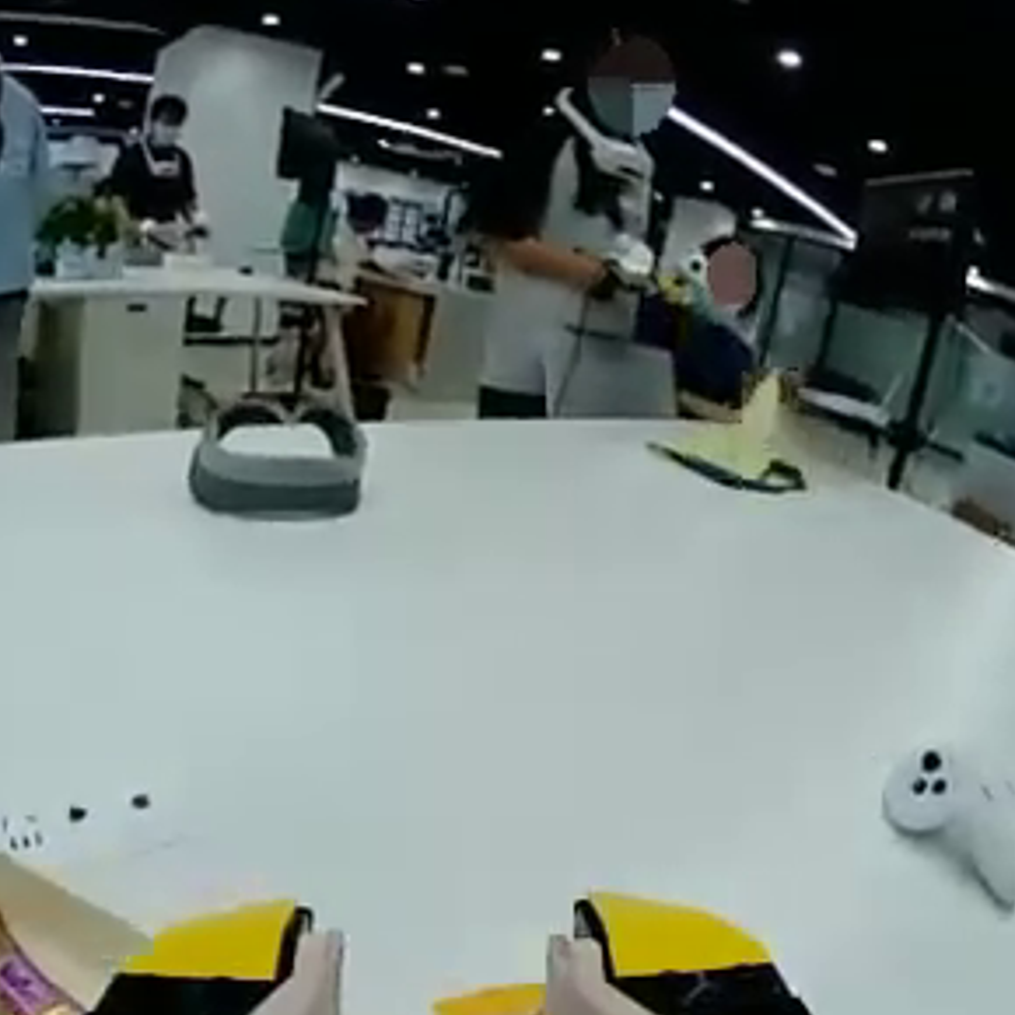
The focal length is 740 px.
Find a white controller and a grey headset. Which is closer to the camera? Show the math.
White controller: at (939, 799), depth ≈ 37.2 cm
Grey headset: at (246, 484), depth ≈ 65.5 cm
Compare the depths: 37.2 < 65.5
Closer to the camera: white controller
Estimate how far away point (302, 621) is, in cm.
51.8
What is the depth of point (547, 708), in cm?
46.9
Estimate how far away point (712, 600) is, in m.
0.679
